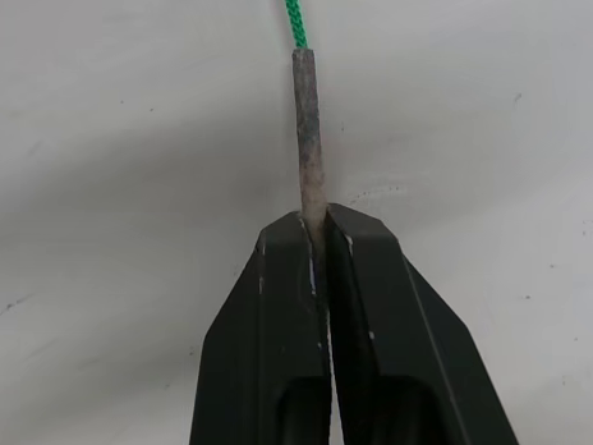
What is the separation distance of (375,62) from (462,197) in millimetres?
38

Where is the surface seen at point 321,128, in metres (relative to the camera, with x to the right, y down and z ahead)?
(0.005, -0.020, 0.106)

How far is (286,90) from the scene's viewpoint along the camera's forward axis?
0.105 m

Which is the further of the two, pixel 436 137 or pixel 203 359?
pixel 436 137

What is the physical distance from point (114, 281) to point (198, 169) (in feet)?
0.095

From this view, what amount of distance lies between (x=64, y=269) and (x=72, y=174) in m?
0.019

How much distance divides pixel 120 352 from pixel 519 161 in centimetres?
10.2

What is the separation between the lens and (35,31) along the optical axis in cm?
9.1

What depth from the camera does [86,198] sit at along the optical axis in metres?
0.098

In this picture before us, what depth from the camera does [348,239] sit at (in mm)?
79

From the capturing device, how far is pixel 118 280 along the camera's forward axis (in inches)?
4.01

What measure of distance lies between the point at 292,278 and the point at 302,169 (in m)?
0.037

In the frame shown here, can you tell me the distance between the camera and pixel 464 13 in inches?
4.55

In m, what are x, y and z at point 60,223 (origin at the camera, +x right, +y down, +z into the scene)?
(-0.047, 0.000, 0.097)

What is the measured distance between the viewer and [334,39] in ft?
0.343

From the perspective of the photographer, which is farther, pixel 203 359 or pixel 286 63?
pixel 286 63

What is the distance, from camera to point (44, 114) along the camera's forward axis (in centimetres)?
9.4

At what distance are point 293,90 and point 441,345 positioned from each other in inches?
2.44

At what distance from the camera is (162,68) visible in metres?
0.098

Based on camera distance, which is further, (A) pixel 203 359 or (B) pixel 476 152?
(B) pixel 476 152

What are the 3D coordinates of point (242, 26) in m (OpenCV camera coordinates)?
(-0.011, -0.041, 0.101)
